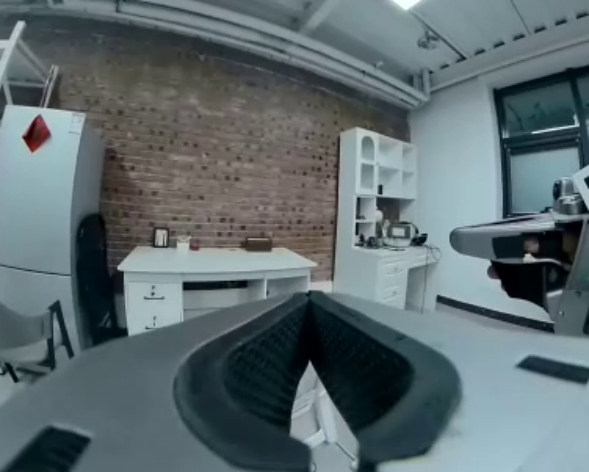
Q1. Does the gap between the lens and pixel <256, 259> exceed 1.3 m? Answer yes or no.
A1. Yes.

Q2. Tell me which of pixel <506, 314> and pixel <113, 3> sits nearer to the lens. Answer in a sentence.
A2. Pixel <113, 3> sits closer.

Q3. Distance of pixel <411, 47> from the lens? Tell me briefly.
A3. Roughly 1.80 m.

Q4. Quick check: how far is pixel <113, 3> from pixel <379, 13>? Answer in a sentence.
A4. The distance is about 2.18 m.

